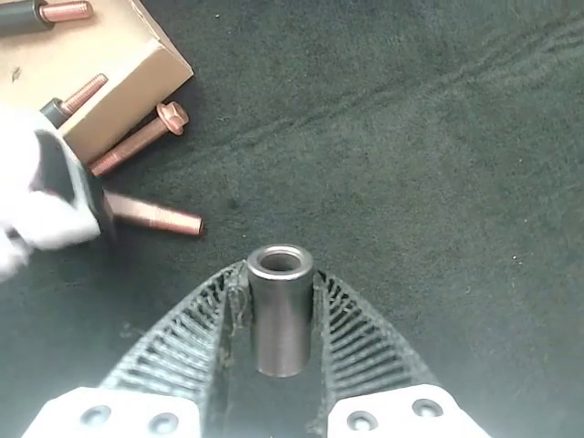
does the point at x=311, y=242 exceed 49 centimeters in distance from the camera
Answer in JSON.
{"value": false}
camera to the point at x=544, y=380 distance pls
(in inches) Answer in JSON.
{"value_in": 8.2}
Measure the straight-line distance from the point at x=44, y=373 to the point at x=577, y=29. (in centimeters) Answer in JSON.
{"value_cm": 36.9}
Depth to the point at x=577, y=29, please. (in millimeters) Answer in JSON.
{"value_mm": 214}
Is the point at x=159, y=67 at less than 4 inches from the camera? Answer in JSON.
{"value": false}
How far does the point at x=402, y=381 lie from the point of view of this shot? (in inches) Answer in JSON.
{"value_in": 3.4}
